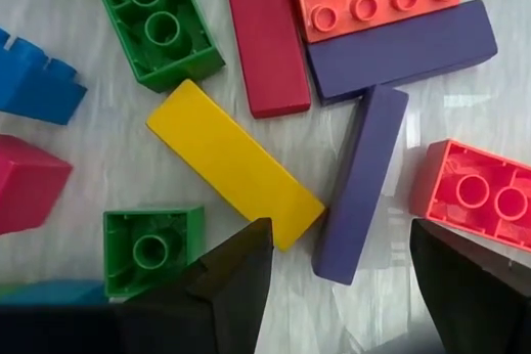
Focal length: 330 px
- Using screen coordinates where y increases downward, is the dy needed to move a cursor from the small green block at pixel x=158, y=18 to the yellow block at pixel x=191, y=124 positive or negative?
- positive
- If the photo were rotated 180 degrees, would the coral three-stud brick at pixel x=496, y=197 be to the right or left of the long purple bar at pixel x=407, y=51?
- left
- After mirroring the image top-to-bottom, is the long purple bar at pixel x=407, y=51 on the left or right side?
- right
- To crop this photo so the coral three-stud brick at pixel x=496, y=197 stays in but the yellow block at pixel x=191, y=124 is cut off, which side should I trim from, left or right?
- left
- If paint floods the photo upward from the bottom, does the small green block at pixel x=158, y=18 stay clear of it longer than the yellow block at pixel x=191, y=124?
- yes
